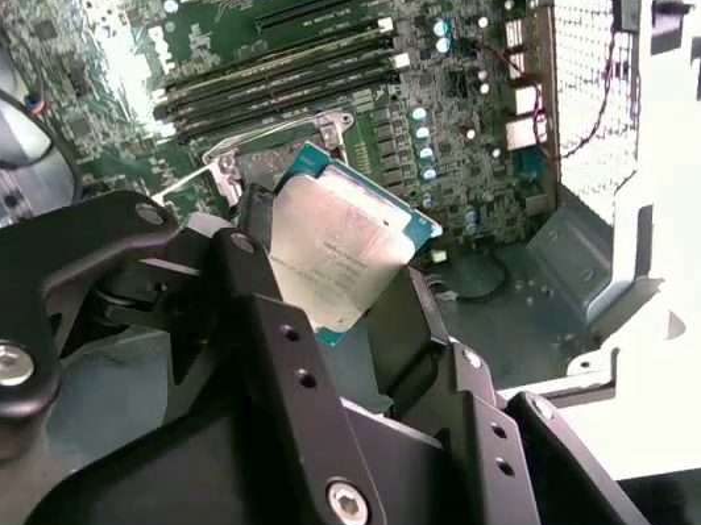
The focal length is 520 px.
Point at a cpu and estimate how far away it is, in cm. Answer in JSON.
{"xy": [348, 240], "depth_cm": 14.7}
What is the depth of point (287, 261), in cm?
15.1
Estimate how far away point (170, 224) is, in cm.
10.9
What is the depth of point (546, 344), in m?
0.277
